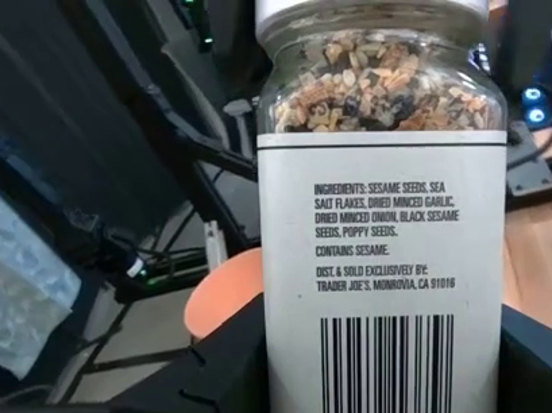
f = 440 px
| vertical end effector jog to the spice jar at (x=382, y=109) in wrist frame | 50mm up |
